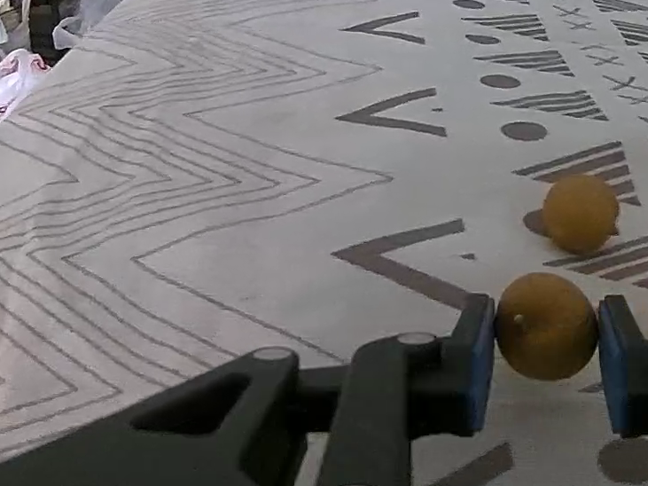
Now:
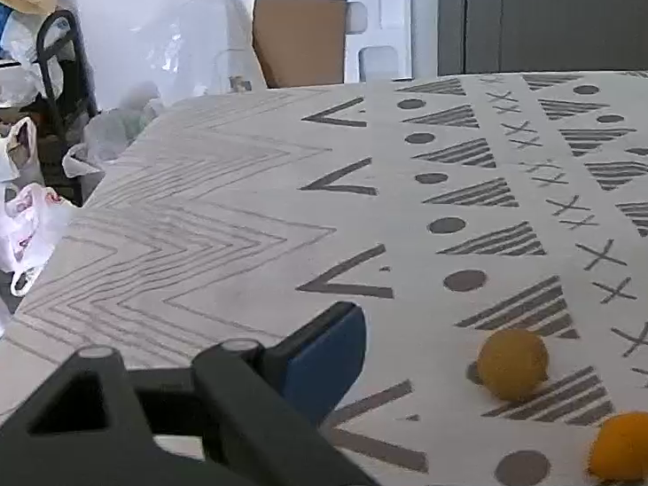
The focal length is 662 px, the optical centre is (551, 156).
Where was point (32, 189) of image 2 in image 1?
[18, 54]
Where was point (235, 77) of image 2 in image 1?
out of view
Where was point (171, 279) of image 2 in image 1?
[194, 94]
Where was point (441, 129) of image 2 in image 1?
out of view
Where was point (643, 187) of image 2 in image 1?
out of view
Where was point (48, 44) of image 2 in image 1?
out of view
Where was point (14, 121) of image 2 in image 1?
out of view
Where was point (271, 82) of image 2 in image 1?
out of view
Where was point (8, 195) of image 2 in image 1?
out of view
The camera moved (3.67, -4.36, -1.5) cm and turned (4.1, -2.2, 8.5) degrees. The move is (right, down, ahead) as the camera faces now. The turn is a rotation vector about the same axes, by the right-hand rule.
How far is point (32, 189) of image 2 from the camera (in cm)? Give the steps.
Same point in image 1: (18, 54)
Lens distortion: too large to triangulate
Depth ~ 108.6 cm
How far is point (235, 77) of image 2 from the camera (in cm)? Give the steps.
Same point in image 1: out of view, so can't triangulate
Depth ~ 138.1 cm
